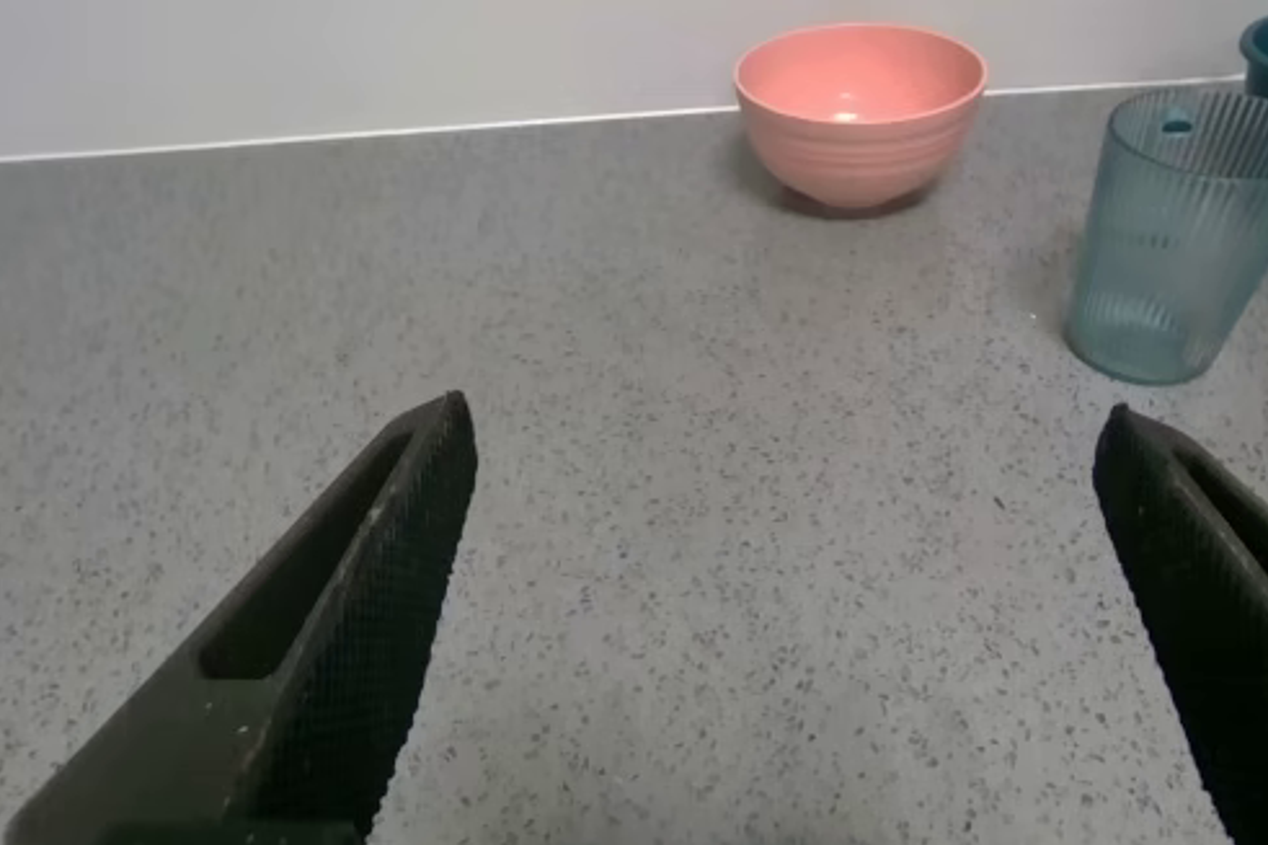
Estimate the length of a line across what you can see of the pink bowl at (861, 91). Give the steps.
True size ≈ 12.8 cm
Edges: (745, 116), (974, 116)
Apparent size = 974 - 745 = 229 px
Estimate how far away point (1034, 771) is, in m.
0.269
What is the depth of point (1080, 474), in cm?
35.7
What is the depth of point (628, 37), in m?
0.598
